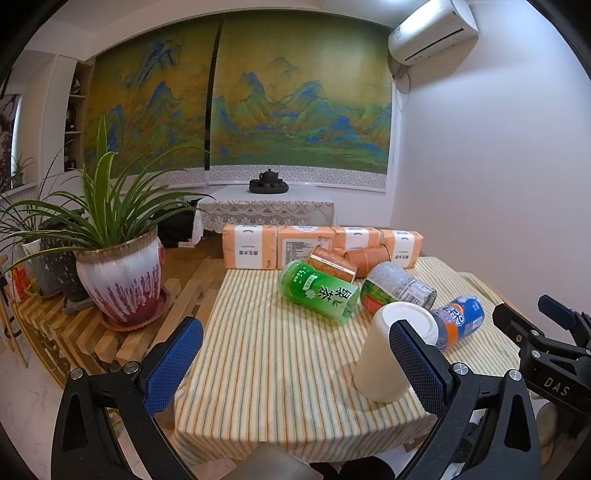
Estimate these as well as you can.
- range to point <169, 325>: 32.2 centimeters
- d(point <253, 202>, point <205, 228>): 29.0 centimeters
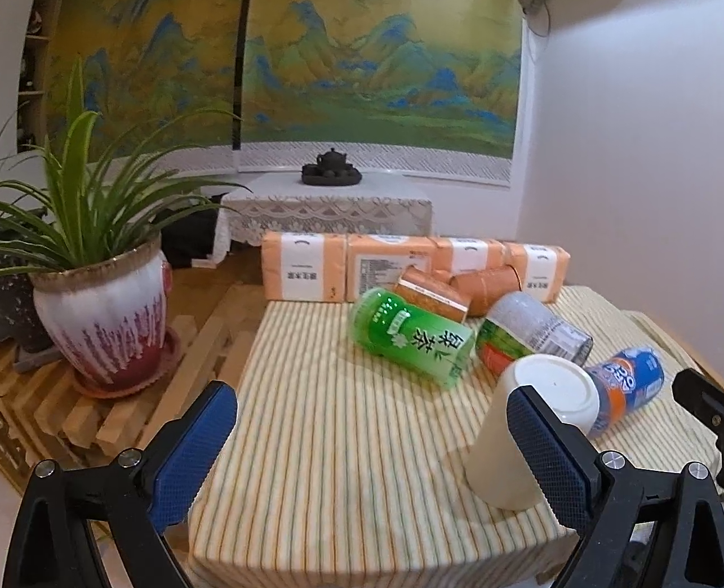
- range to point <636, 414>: 26.8 centimeters
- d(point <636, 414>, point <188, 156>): 199.6 centimeters
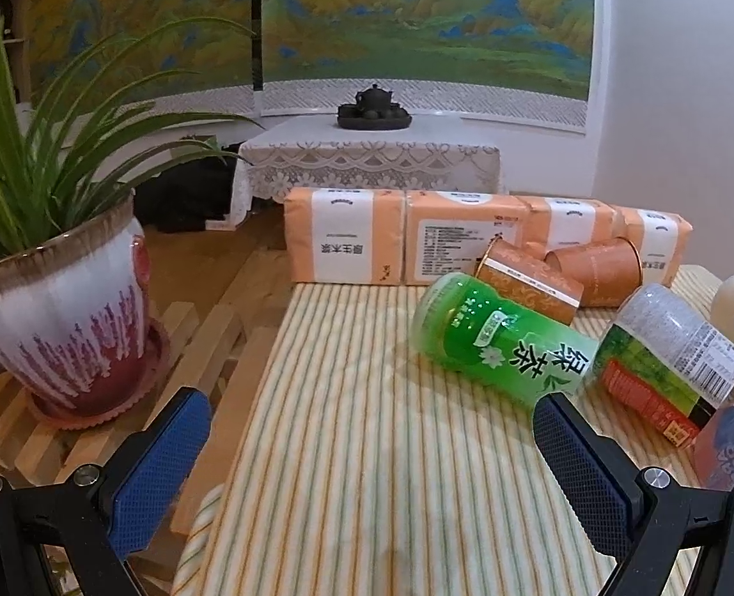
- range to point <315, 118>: 137.9 centimeters
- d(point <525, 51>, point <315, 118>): 95.3 centimeters
